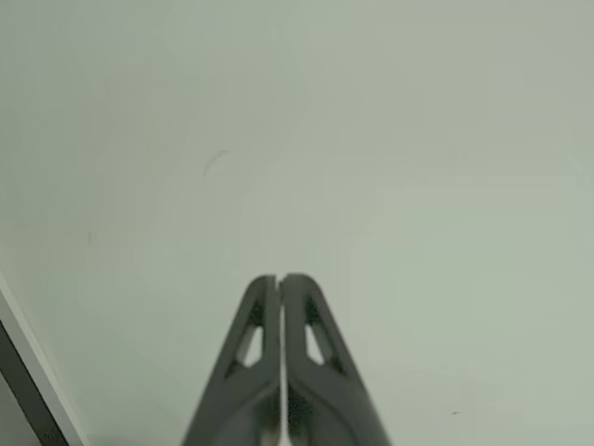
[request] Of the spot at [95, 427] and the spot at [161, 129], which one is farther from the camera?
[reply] the spot at [95, 427]
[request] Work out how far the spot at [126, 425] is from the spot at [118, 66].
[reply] 0.503 meters
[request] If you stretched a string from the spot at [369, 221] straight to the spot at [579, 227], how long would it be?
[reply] 0.224 meters
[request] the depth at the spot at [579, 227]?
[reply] 0.608 meters
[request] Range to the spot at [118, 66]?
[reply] 0.546 meters
